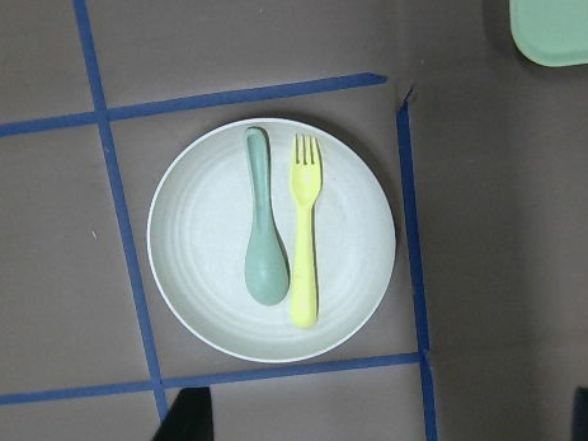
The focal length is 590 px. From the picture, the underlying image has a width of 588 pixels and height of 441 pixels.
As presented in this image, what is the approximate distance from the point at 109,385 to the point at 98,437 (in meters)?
0.057

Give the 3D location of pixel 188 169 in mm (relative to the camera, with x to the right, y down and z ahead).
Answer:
(-87, -42, 497)

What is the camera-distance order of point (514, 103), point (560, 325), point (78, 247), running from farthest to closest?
point (78, 247) → point (560, 325) → point (514, 103)

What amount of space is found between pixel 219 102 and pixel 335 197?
0.125 m

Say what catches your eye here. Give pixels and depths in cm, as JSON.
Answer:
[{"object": "pale yellow fork", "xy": [302, 245], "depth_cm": 50.0}, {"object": "grey-green spoon", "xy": [263, 245], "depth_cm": 50.4}]

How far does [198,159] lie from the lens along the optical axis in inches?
19.48

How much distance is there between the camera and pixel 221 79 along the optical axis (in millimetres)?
488

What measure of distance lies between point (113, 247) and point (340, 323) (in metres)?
0.212

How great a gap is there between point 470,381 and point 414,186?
0.186 metres

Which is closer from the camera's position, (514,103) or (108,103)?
(514,103)

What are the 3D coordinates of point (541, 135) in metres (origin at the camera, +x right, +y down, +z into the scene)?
(0.201, -0.069, 0.465)

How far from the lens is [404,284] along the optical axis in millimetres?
510

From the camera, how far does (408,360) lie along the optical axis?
525mm

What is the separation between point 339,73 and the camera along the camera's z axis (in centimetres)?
47.5

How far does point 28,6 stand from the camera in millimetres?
492

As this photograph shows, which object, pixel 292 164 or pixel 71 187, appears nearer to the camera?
pixel 292 164

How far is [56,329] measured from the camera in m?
0.557

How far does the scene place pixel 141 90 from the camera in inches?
19.60
